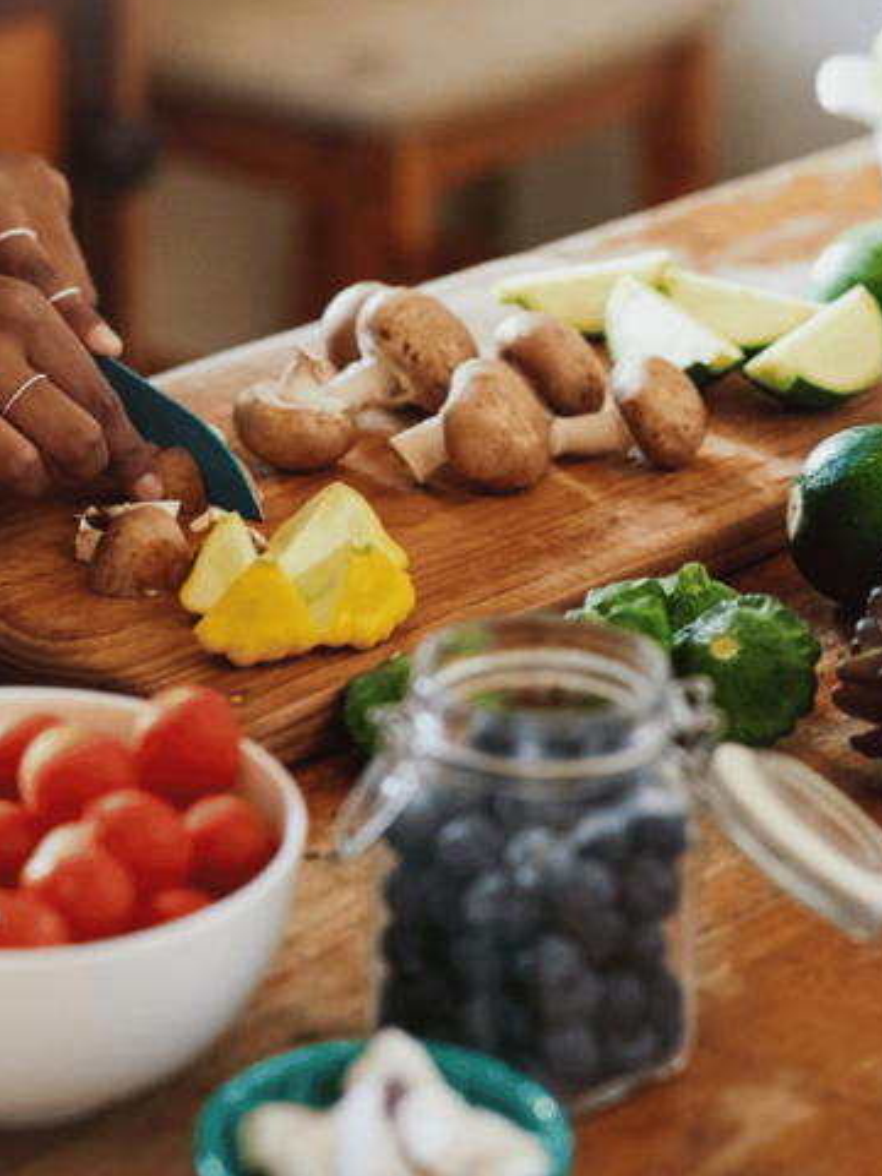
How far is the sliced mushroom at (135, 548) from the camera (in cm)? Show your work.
Edge pixels: (77, 548), (193, 548)
Physical size ≈ 5.6 cm
Size in pixels = 193 - 77 = 116 px
Focal length ≈ 2400 px
Depth = focal length · physical size / size in pixels = 2400 · 5.6 / 116 = 115.9 cm
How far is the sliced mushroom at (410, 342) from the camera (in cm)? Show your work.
Edge pixels: (362, 302), (451, 383)
Physical size ≈ 6.9 cm
Size in pixels = √((451 - 362)² + (383 - 302)²) = 120 px
Depth = focal length · physical size / size in pixels = 2400 · 6.9 / 120 = 138.0 cm
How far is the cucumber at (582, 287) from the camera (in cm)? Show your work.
Edge pixels: (498, 298), (671, 266)
Physical size ≈ 10.9 cm
Size in pixels = √((671 - 498)² + (298 - 266)²) = 176 px
Depth = focal length · physical size / size in pixels = 2400 · 10.9 / 176 = 148.6 cm
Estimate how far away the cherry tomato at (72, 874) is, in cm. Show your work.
Edge pixels: (43, 838), (128, 930)
Physical size ≈ 4.2 cm
Size in pixels = √((128 - 43)² + (930 - 838)²) = 125 px
Depth = focal length · physical size / size in pixels = 2400 · 4.2 / 125 = 80.6 cm
